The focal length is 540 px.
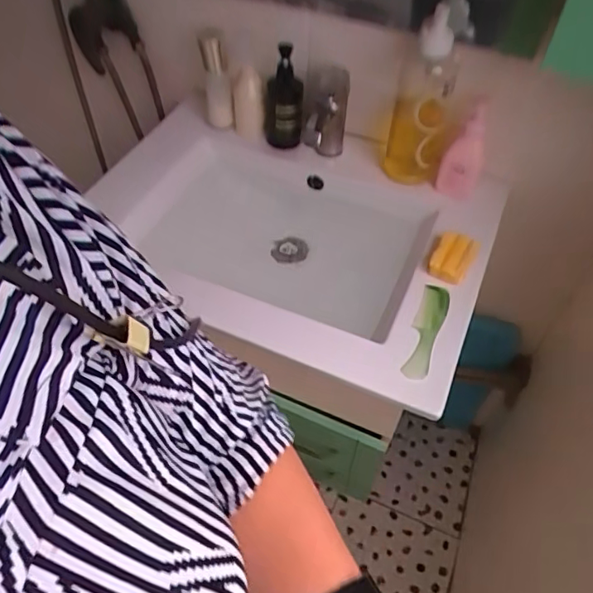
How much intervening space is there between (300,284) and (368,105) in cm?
34.2

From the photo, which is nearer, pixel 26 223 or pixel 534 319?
pixel 26 223

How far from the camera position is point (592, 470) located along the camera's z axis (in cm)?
125.4

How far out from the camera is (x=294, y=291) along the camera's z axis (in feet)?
3.411

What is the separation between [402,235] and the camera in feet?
2.943

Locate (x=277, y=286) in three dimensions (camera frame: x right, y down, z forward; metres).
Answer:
(-0.038, -0.020, 1.054)

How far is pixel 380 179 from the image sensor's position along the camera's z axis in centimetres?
87.1

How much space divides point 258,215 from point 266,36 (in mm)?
309

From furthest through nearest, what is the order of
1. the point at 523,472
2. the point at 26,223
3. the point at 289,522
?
the point at 523,472 → the point at 289,522 → the point at 26,223

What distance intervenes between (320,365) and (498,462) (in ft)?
2.956

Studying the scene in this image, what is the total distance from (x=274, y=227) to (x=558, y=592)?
1102 mm

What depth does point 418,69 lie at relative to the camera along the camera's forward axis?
2.294 feet

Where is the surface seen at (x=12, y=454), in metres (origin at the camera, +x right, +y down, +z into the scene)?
(-0.085, 0.047, 0.162)

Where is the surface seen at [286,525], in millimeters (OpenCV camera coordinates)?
(-6, 143, 335)

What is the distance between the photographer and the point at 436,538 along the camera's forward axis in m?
1.268

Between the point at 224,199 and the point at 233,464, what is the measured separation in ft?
2.314

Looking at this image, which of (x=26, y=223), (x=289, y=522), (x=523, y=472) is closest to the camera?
(x=26, y=223)

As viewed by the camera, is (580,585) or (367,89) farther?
(580,585)

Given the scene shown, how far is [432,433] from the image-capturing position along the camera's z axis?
4.654 feet

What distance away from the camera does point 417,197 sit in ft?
2.795

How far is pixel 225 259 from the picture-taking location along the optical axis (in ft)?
3.519

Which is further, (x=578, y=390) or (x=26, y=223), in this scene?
(x=578, y=390)

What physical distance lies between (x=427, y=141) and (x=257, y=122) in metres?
0.274
